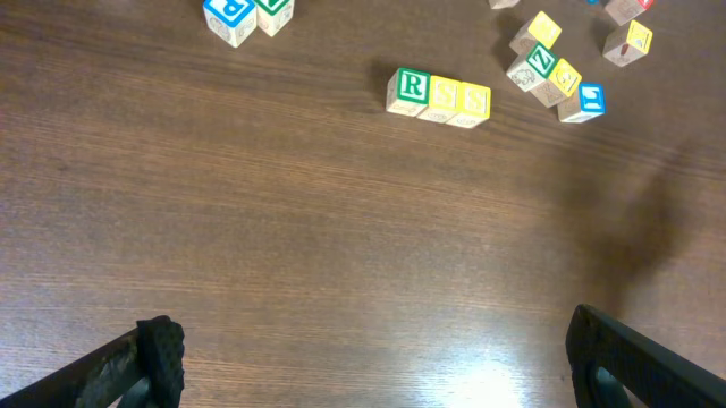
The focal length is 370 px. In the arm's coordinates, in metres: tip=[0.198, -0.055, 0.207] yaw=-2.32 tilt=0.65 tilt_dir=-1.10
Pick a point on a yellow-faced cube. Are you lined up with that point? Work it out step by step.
Yellow-faced cube: at (474, 94)
Where the gripper would land, going straight down: (295, 281)
Gap right in the picture: about 0.155 m
Gap up in the picture: about 0.170 m
Picture right, in the arm's axes = (cos(yaw), sin(yaw)) = (cos(-2.32), sin(-2.32)) = (-0.681, -0.732)
Picture up, in the arm's axes = (-sin(yaw), cos(yaw)) = (0.732, -0.681)
Move = gap right * picture right + gap up * picture up = 0.155 * (-0.681, -0.732) + 0.170 * (0.732, -0.681) = (0.019, -0.229) m
Goal = tip + move = (0.198, -0.055) + (0.019, -0.229) = (0.217, -0.284) m
Distance to move = sqrt(0.019^2 + (-0.229)^2) = 0.230 m
Lined up (within 0.02 m)? 0.230 >= 0.02, so no
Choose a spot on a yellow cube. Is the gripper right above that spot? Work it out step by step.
Yellow cube: at (439, 111)
Where the gripper would land, going straight down: (295, 281)
Gap right in the picture: about 0.123 m
Gap up in the picture: about 0.153 m
Picture right, in the arm's axes = (cos(yaw), sin(yaw)) = (cos(-2.32), sin(-2.32)) = (-0.681, -0.732)
Picture up, in the arm's axes = (-sin(yaw), cos(yaw)) = (0.732, -0.681)
Move = gap right * picture right + gap up * picture up = 0.123 * (-0.681, -0.732) + 0.153 * (0.732, -0.681) = (0.028, -0.194) m
Goal = tip + move = (0.198, -0.055) + (0.028, -0.194) = (0.226, -0.249) m
Distance to move = sqrt(0.028^2 + (-0.194)^2) = 0.196 m
Lined up (within 0.02 m)? 0.196 >= 0.02, so no
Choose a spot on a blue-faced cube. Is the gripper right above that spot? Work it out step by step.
Blue-faced cube: at (222, 18)
Where the gripper would land, going straight down: (295, 281)
Gap right in the picture: about -0.065 m
Gap up in the picture: about 0.205 m
Picture right, in the arm's axes = (cos(yaw), sin(yaw)) = (cos(-2.32), sin(-2.32)) = (-0.681, -0.732)
Picture up, in the arm's axes = (-sin(yaw), cos(yaw)) = (0.732, -0.681)
Move = gap right * picture right + gap up * picture up = -0.065 * (-0.681, -0.732) + 0.205 * (0.732, -0.681) = (0.194, -0.092) m
Goal = tip + move = (0.198, -0.055) + (0.194, -0.092) = (0.392, -0.147) m
Distance to move = sqrt(0.194^2 + (-0.092)^2) = 0.215 m
Lined up (within 0.02 m)? 0.215 >= 0.02, so no
